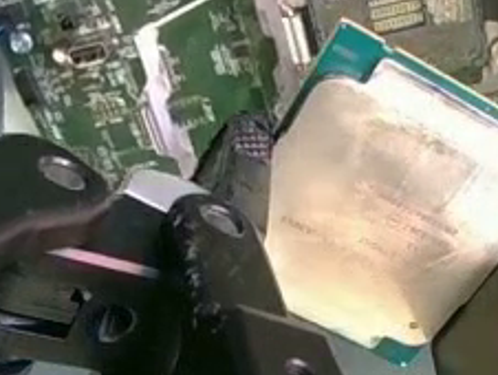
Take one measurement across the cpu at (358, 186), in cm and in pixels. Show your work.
True size ≈ 4.2 cm
Endpoints: (277, 139), (493, 264)
Apparent size = sqrt((493 - 277)^2 + (264 - 139)^2) = 250 px
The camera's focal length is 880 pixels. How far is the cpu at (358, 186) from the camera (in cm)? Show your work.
Depth = focal length * true size / apparent size = 880 * 4.2 / 250 = 14.8 cm
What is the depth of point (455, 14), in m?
0.305
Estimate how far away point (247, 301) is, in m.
0.097
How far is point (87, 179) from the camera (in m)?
0.106
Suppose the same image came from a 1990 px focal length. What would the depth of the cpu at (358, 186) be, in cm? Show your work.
Depth = focal length * true size / apparent size = 1990 * 4.2 / 250 = 33.4 cm
